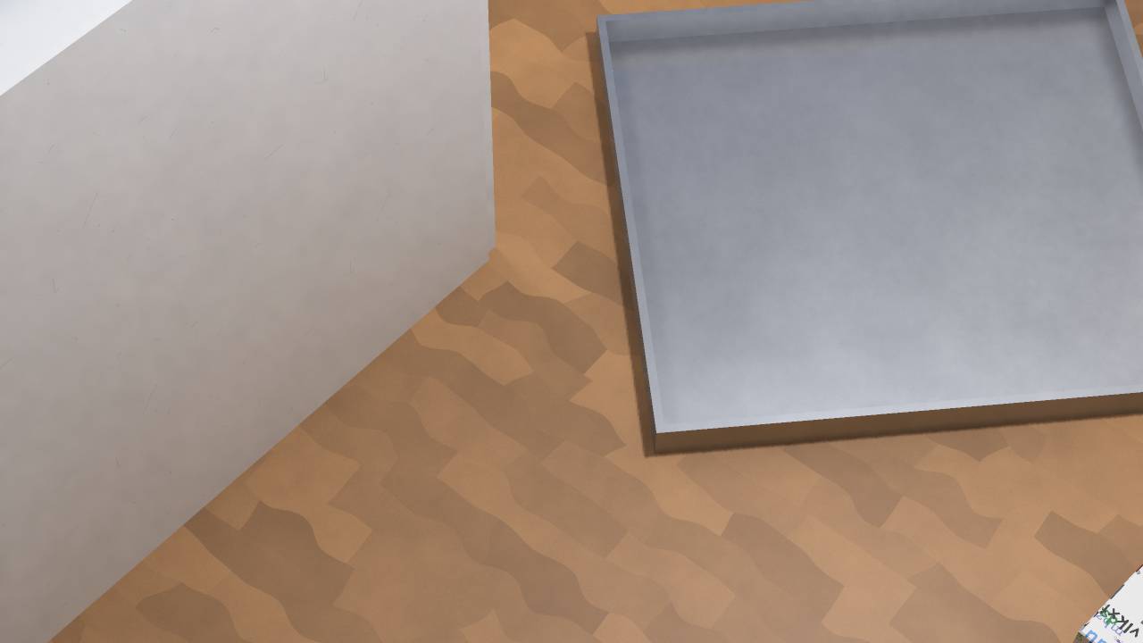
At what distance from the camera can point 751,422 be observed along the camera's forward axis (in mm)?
1038

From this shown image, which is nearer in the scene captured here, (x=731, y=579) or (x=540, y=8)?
(x=731, y=579)

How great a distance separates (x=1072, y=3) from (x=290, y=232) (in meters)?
0.513

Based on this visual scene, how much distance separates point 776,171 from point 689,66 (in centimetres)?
8.6

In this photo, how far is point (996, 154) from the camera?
45.32 inches

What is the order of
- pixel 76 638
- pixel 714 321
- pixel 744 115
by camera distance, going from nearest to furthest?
pixel 76 638 < pixel 714 321 < pixel 744 115

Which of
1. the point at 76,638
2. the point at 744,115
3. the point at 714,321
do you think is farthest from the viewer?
the point at 744,115

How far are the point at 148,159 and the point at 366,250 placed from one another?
0.199 m

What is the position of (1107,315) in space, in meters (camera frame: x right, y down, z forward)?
(0.281, -0.003, 1.096)

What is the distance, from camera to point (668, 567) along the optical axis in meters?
1.019

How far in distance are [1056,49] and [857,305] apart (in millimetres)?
215

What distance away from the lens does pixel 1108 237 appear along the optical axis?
1.123 m

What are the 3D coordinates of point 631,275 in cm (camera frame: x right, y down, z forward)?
(3.2, -2.4, 109.5)

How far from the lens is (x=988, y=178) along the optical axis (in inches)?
44.99

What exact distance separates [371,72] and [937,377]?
0.350 m

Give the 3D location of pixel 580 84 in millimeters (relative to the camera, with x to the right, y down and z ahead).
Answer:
(5, -133, 1178)

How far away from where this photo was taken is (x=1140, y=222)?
1128mm

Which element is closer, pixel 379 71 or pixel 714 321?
pixel 379 71

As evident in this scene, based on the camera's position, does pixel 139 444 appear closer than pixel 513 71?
Yes

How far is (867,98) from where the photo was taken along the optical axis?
117.1cm

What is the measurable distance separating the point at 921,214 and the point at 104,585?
1.538 feet

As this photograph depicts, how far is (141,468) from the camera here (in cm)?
96.1

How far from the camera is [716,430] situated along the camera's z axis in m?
1.038
